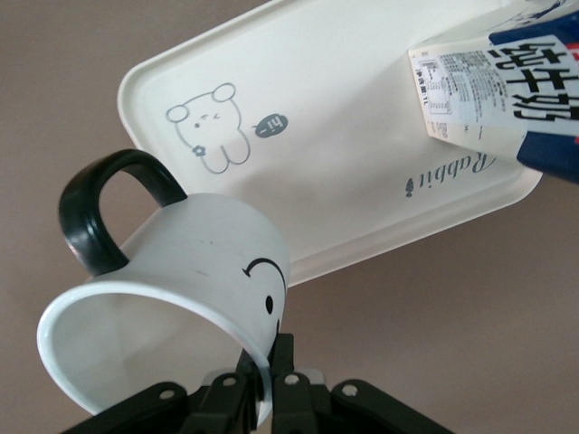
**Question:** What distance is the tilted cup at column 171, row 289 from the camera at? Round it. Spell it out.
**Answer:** twelve centimetres

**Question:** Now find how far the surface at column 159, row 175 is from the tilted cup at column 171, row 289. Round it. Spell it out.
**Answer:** six centimetres

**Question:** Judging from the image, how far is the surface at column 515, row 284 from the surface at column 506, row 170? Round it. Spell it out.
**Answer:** twelve centimetres

